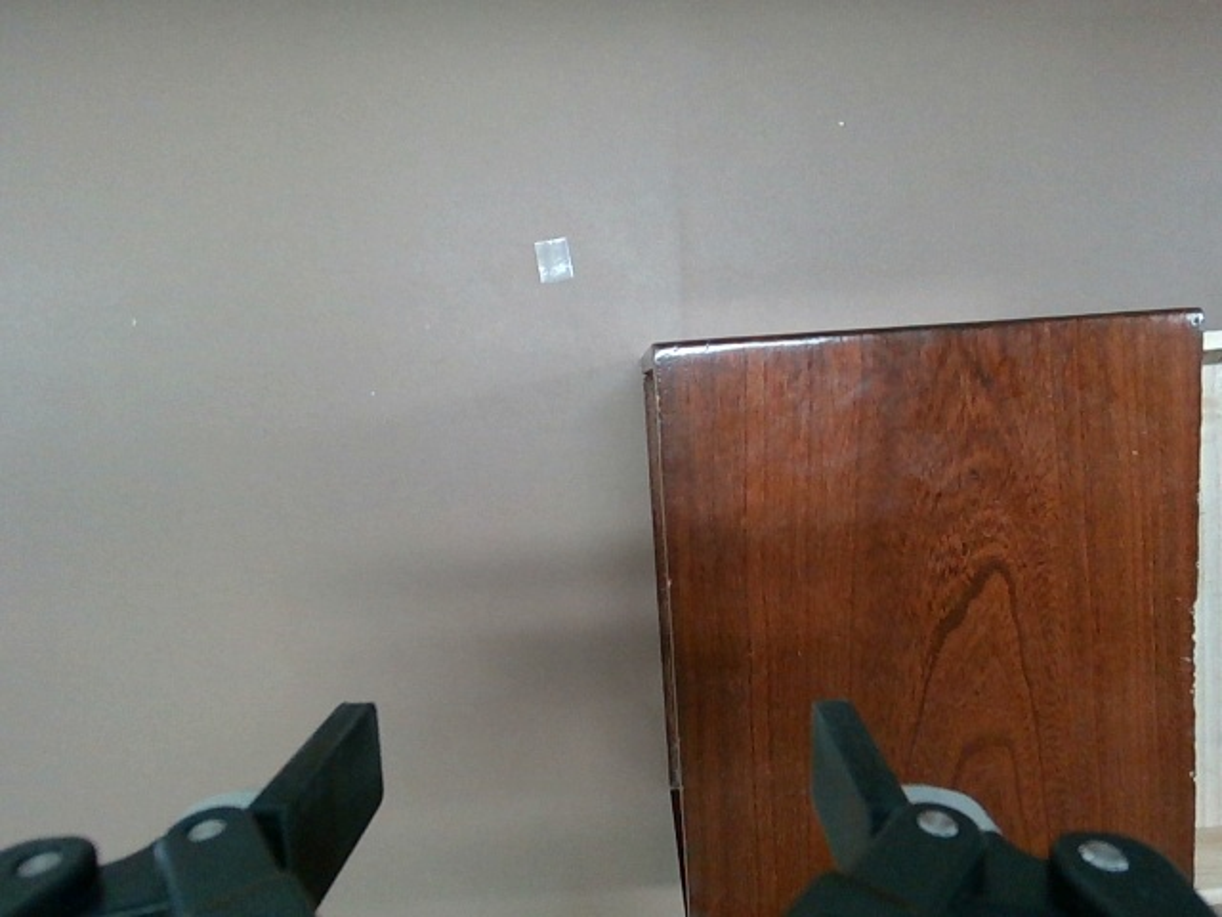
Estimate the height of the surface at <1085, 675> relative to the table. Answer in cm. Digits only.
20.8
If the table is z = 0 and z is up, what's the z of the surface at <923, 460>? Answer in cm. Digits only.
20.9
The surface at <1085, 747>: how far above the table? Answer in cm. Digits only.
20.8
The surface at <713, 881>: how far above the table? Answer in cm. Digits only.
20.9
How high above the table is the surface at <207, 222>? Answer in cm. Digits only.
0.0
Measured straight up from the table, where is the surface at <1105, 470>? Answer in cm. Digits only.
20.9
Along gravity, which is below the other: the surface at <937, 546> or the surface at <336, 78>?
surface at <336, 78>
